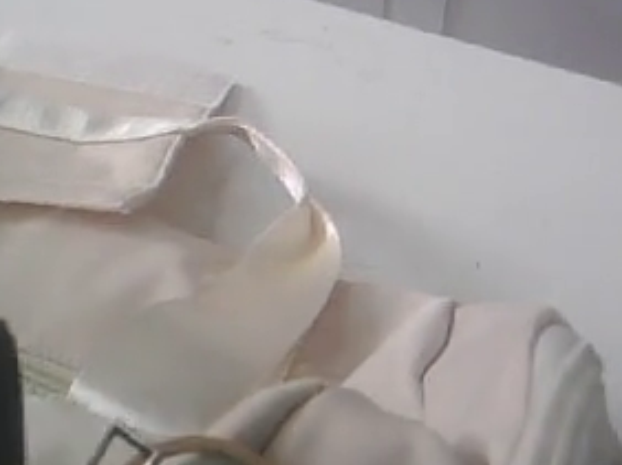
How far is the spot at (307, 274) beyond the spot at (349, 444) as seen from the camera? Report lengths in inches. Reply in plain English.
The gap is 8 inches.

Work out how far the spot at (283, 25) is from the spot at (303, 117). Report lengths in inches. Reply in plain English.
2 inches or so.

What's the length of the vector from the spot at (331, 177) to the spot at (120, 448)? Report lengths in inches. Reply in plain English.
Straight line: 11 inches.

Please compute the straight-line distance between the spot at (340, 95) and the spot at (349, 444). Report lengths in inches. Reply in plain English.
I get 12 inches.

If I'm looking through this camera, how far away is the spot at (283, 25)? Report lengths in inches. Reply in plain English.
20 inches.

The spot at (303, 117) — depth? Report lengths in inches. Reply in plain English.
Estimated at 18 inches.

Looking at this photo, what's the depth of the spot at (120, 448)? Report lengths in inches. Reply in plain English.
Around 7 inches.

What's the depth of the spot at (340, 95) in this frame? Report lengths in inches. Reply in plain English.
Somewhere near 19 inches.

